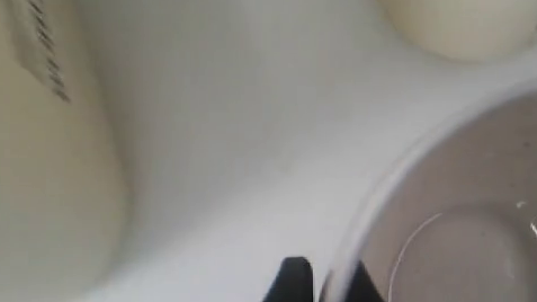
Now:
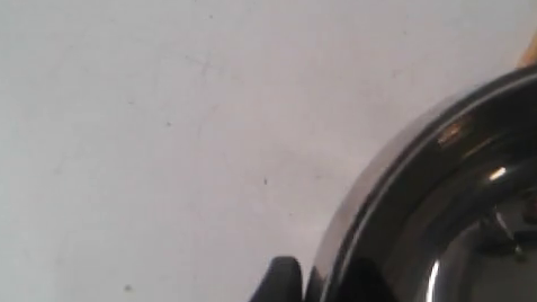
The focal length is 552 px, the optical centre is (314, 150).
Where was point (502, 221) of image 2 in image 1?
out of view
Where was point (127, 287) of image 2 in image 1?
out of view
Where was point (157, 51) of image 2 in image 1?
out of view
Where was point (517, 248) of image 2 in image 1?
out of view
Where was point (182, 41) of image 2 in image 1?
out of view
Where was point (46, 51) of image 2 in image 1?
out of view
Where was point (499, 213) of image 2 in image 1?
out of view
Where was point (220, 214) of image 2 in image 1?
out of view
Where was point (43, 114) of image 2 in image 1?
out of view
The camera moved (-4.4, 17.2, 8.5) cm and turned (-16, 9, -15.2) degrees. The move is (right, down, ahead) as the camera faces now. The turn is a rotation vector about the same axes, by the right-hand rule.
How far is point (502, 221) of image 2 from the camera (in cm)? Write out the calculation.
In image 1: out of view, so can't triangulate
Depth by eye: about 13.4 cm
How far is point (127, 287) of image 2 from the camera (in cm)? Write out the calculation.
In image 1: out of view, so can't triangulate
Depth by eye: about 14.7 cm
